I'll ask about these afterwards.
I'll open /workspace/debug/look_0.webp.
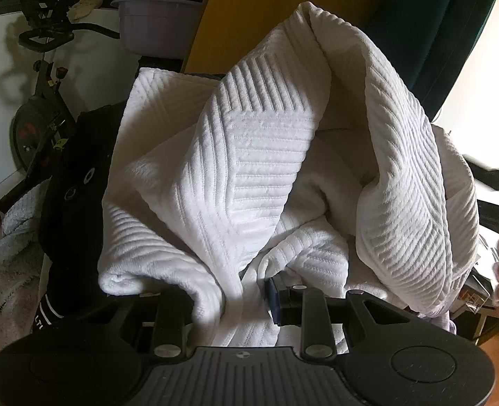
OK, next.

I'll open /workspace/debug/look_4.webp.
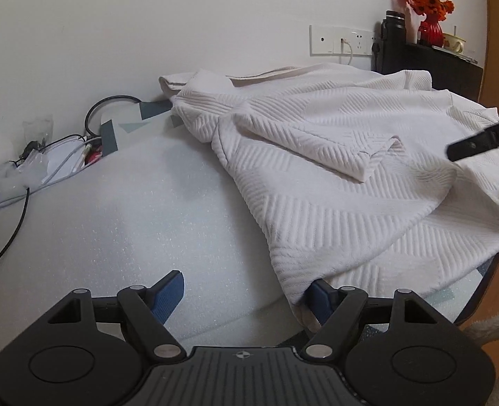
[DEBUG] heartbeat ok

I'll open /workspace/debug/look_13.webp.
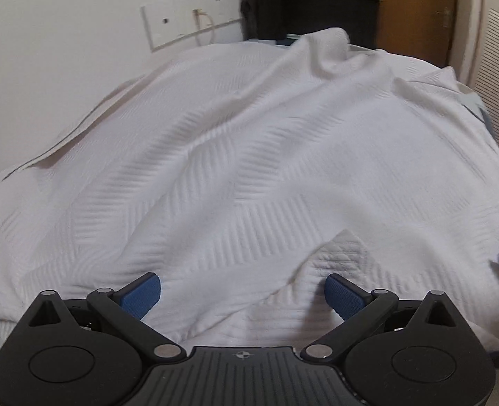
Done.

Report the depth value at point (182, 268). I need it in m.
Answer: Approximately 0.150 meters
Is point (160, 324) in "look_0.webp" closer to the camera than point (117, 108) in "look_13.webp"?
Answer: Yes
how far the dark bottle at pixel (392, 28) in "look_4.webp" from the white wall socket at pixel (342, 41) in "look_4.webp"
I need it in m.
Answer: Approximately 0.208 meters
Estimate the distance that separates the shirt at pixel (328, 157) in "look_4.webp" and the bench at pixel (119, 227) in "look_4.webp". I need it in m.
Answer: Approximately 0.205 meters
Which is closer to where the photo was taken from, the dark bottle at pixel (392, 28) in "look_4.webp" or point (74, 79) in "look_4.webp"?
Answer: Point (74, 79) in "look_4.webp"
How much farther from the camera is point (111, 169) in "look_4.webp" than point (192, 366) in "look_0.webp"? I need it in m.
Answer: 0.261 meters
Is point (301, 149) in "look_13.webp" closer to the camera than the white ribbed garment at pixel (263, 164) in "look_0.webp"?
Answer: No
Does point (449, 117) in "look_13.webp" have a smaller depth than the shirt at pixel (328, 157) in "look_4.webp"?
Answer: No
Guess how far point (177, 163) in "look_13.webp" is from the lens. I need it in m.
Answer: Approximately 0.210 meters
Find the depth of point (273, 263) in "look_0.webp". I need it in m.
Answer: Approximately 0.117 meters
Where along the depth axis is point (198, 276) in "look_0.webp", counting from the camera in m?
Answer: Approximately 0.092 meters
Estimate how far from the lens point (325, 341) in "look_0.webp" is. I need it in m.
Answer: Approximately 0.063 meters
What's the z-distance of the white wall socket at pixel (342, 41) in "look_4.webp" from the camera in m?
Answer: Approximately 0.644 meters
